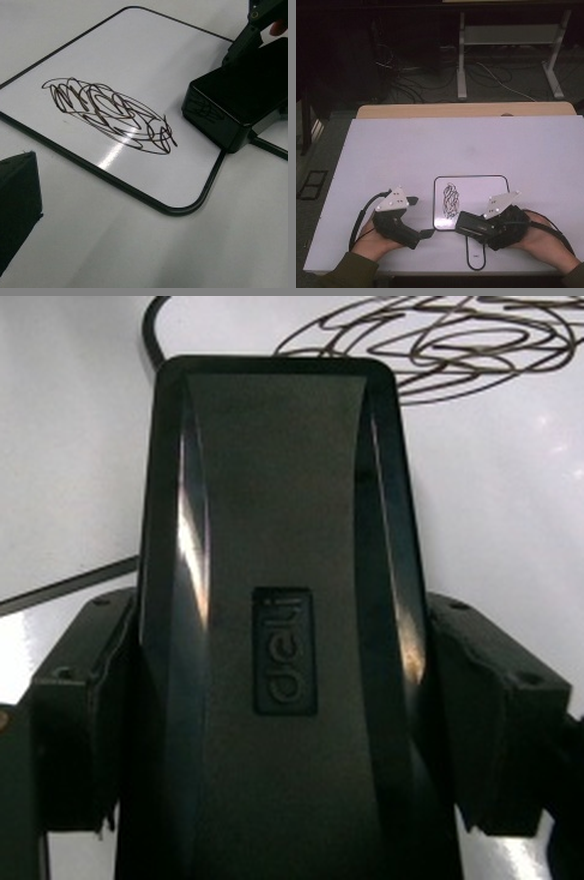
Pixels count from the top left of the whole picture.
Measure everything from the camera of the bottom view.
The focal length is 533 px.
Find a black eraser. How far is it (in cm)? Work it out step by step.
Location: (277, 612)
Endpoints: (141, 616), (425, 620)
Span in the image = √((425 - 141)² + (620 - 616)²) = 284 px
Real span ≈ 4.2 cm
Depth = focal length × real span / span in the image = 533 × 4.2 / 284 = 7.9 cm
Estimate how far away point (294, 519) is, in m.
0.083
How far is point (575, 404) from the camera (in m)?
0.140
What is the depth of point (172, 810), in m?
0.069
